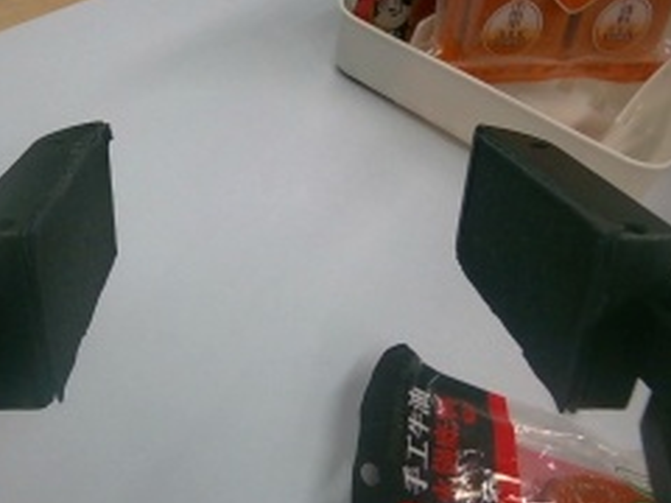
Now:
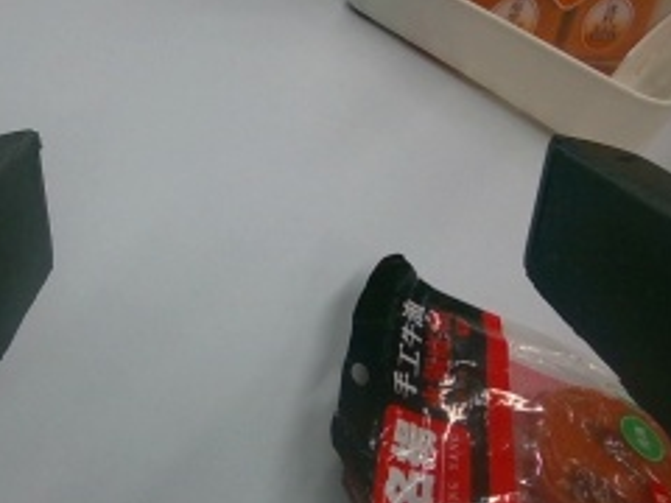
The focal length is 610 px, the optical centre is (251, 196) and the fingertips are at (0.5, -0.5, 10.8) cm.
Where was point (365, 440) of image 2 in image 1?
out of view
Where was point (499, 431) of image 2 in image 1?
out of view
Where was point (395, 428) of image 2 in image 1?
out of view
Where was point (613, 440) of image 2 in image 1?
out of view
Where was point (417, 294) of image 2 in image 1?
[423, 380]
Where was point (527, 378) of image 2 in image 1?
[535, 465]
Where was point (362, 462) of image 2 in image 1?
out of view
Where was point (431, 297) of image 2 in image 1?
[437, 382]
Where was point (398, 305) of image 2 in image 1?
[404, 394]
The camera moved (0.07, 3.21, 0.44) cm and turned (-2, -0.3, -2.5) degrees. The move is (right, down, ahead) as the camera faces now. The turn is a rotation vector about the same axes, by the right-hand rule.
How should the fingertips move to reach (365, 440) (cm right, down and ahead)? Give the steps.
Match in image 1: out of view, so can't triangulate
Depth by eye ≈ 21.1 cm
Right of the camera = (x - centre x) × depth / focal length = (365 - 251) × 21.1 / 610 = 3.9 cm
Down from the camera = (y - centre y) × depth / focal length = (440 - 196) × 21.1 / 610 = 8.4 cm
From the fingertips = (right, down, depth) - fingertips = (3.9, 8.4, 21.1) - (0.5, -0.5, 10.8) = (3.4, 8.9, 10.3) cm
Would closing now pinch that exact spot? no
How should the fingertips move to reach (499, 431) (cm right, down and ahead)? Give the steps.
Match in image 1: out of view, so can't triangulate
Depth by eye ≈ 22.0 cm
Right of the camera = (x - centre x) × depth / focal length = (499 - 251) × 22.0 / 610 = 8.9 cm
Down from the camera = (y - centre y) × depth / focal length = (431 - 196) × 22.0 / 610 = 8.5 cm
From the fingertips = (right, down, depth) - fingertips = (8.9, 8.5, 22.0) - (0.5, -0.5, 10.8) = (8.4, 9.0, 11.2) cm
Would closing now pinch that exact spot? no
